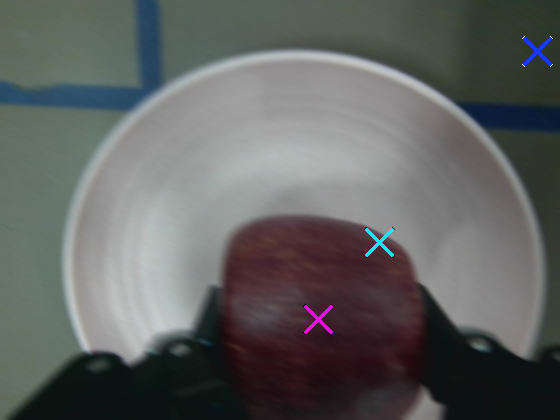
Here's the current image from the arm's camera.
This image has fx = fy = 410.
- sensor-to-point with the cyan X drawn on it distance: 131 mm
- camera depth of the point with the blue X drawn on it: 159 mm
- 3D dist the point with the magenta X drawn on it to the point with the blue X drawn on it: 136 mm
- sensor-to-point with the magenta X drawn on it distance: 112 mm
